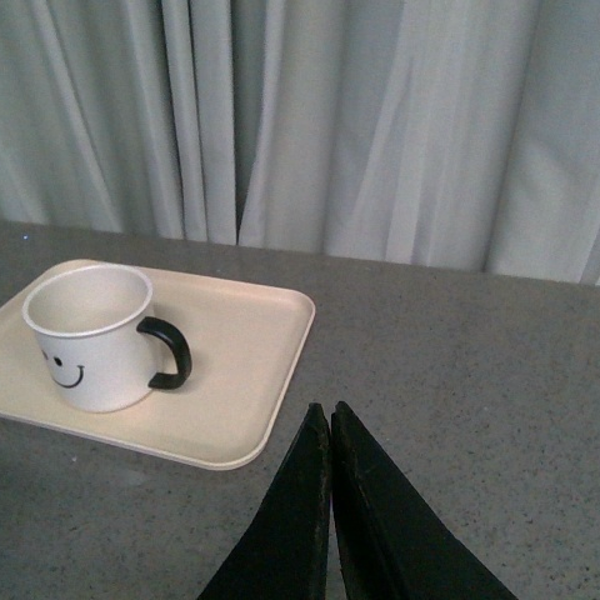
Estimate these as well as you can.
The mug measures 8.4cm across.
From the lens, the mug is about 42.1cm away.
